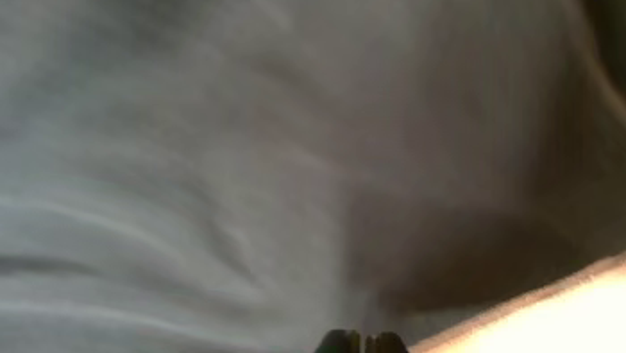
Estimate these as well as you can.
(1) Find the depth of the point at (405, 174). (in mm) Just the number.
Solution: 104
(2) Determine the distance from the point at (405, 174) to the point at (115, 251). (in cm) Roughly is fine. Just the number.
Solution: 7
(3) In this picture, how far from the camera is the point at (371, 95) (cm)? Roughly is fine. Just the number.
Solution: 10
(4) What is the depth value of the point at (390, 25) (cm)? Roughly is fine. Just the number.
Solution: 9
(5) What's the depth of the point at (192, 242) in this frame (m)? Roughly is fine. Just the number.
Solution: 0.13
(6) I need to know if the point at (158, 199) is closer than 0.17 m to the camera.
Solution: yep
